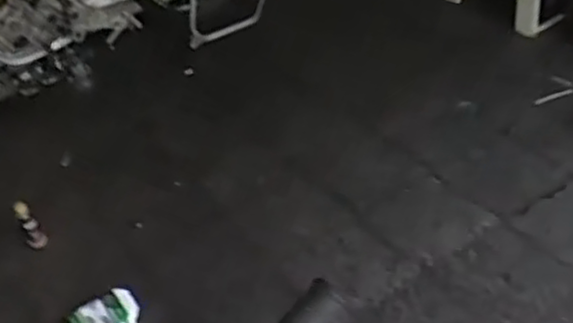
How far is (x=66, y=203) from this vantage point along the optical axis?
92.32 inches

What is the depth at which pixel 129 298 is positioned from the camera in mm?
1812

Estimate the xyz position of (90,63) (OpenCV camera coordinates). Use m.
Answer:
(-0.752, -0.374, 2.799)

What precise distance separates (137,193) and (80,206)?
0.203 meters

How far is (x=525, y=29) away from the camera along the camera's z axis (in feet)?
8.231

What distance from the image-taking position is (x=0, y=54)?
8.499ft

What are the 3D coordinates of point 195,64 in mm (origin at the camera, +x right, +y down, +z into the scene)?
(-340, -363, 2706)

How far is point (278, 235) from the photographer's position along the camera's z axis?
6.331ft

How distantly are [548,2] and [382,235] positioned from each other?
1.158 m

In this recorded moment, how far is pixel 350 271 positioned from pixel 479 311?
1.276ft

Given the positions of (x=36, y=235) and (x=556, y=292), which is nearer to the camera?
(x=556, y=292)

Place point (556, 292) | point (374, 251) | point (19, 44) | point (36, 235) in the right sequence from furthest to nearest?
point (19, 44) > point (36, 235) > point (374, 251) > point (556, 292)

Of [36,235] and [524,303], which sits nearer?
[524,303]

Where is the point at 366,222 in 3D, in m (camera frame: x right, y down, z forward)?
(0.217, 0.165, 1.885)

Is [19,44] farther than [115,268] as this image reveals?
Yes

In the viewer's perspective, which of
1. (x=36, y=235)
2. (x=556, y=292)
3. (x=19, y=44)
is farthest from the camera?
(x=19, y=44)

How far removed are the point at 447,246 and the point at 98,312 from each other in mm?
921

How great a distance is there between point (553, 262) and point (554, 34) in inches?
44.03

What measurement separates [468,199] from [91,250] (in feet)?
3.441

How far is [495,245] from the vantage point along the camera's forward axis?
1.806 m

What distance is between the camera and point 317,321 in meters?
0.445

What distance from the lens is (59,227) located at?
79.26 inches

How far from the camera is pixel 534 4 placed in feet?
8.080
